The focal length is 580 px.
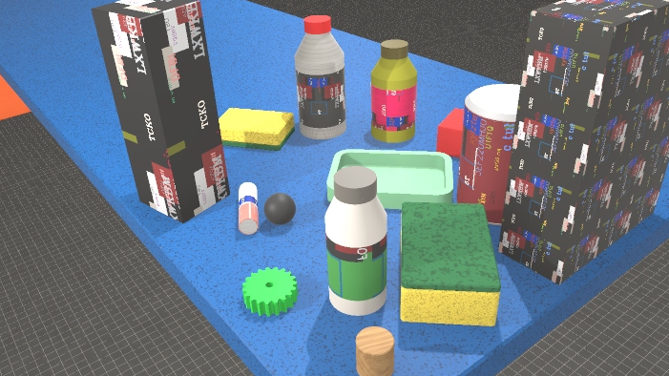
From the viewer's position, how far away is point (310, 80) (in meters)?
0.652

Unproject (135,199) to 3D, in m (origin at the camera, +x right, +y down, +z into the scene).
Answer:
(-0.205, 0.012, 0.590)

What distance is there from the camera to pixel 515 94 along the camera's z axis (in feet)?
1.658

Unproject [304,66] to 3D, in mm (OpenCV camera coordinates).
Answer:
(-33, -137, 647)

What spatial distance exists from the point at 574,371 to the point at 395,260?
116.2 cm

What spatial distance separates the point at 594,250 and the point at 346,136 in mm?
311

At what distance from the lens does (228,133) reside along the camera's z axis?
0.674 metres

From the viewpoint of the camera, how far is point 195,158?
1.762 ft

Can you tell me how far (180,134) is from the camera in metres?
0.514

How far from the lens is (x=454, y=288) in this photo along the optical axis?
408 millimetres

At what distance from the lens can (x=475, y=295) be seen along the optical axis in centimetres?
40.9

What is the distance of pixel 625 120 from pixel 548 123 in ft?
0.182

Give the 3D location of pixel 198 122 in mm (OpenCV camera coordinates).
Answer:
(-125, -60, 528)

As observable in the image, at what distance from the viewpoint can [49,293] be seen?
175.5 centimetres

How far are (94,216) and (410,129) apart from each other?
174.8cm

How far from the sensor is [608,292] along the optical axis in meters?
1.681

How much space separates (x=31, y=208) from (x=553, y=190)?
7.180 feet

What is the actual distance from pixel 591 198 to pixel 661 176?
12.7 cm
